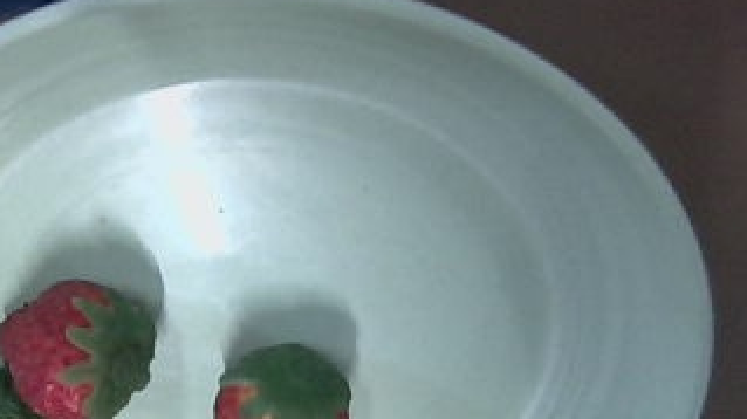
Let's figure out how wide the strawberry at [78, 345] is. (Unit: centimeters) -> Around 3.1 centimeters.
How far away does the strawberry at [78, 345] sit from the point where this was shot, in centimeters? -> Around 22.4 centimeters.
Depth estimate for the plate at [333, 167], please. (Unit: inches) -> Around 8.6 inches.
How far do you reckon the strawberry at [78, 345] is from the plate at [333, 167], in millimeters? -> Around 63 millimeters.
